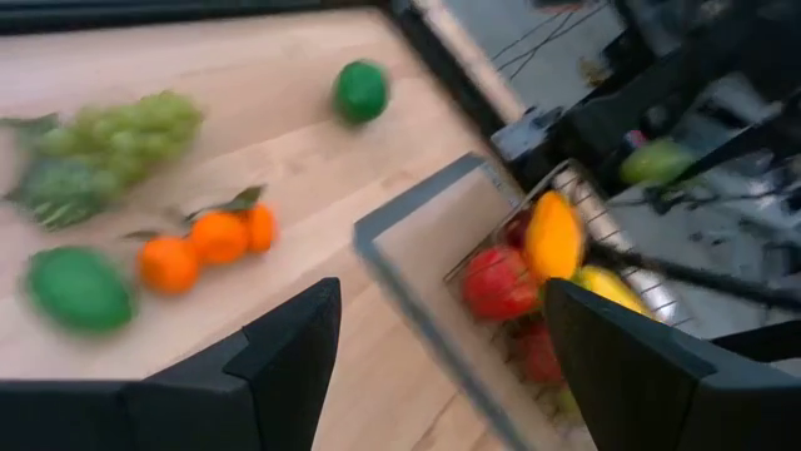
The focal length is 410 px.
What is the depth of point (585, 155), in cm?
55.5
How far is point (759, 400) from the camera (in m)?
0.048
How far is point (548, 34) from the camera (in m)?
3.294
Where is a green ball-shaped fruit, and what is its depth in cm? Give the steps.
Location: (363, 85)
Edge pixels: (361, 60), (361, 123)
Size in pixels = 123 - 60 = 63 px
True size ~ 7.2 cm
Distance from the camera = focal length * true size / size in pixels = 410 * 7.2 / 63 = 46.9 cm
